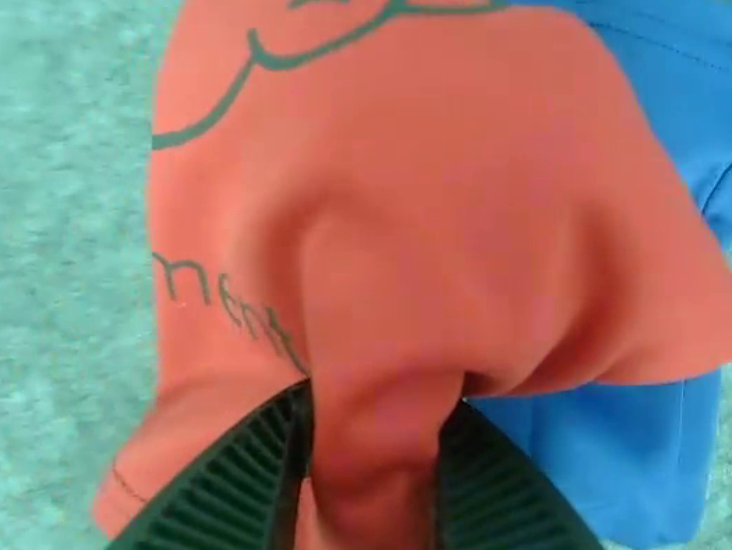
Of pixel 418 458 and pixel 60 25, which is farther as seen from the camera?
pixel 60 25

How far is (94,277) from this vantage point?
0.778ft

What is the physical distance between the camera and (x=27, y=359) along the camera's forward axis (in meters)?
0.240

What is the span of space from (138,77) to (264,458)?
0.173 m

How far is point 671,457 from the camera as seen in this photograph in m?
0.177

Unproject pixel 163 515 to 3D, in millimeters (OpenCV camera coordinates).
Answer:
(-29, 34, 91)

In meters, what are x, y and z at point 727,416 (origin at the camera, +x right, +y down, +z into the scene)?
(0.140, 0.055, 0.235)

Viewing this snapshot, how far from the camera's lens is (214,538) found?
88 mm

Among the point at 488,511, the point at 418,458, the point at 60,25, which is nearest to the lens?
the point at 488,511

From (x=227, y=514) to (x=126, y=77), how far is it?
0.608ft

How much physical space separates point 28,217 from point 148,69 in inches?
2.69

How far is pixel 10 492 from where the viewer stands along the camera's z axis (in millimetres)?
245

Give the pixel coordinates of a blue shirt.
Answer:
(608,464)

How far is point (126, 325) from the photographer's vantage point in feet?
0.781

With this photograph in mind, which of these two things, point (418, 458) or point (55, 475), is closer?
point (418, 458)

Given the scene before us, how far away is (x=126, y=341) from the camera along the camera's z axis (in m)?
0.238

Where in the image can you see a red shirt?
[425, 198]

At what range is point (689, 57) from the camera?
0.190 metres

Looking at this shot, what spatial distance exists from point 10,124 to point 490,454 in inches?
8.38
